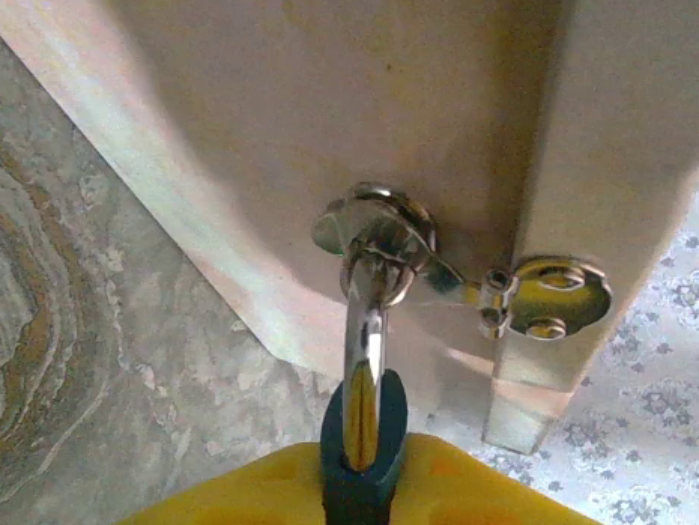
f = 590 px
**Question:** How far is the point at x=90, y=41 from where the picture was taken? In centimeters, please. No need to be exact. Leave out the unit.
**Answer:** 7

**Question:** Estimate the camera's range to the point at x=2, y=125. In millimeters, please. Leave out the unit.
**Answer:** 82

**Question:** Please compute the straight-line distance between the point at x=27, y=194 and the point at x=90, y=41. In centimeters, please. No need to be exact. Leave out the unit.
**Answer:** 3

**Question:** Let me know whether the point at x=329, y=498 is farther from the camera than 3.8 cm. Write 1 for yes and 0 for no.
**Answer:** 1

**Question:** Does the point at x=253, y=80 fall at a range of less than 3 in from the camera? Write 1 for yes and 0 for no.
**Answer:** 1

